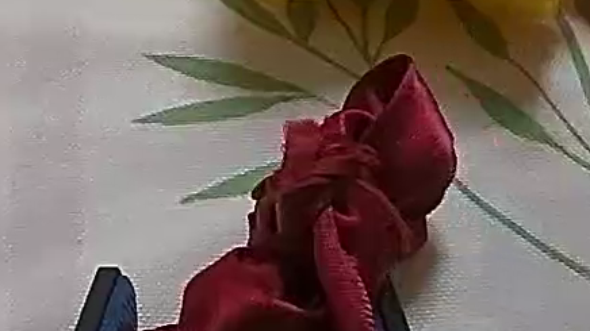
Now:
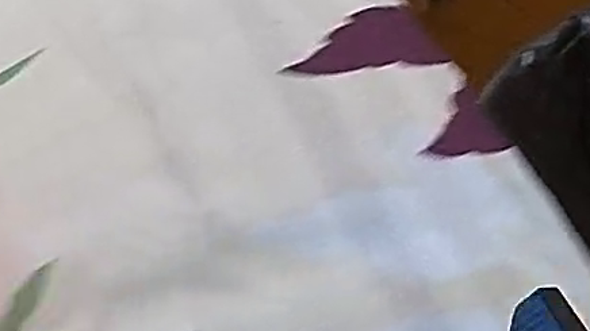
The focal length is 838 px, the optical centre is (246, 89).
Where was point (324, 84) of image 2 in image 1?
out of view
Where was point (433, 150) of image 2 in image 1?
out of view
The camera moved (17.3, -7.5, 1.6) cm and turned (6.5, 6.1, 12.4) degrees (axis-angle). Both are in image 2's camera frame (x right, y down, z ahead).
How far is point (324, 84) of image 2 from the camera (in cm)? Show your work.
Match in image 1: out of view, so can't triangulate
Depth ≈ 21.8 cm
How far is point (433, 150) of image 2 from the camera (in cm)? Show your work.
Match in image 1: out of view, so can't triangulate
Depth ≈ 20.1 cm
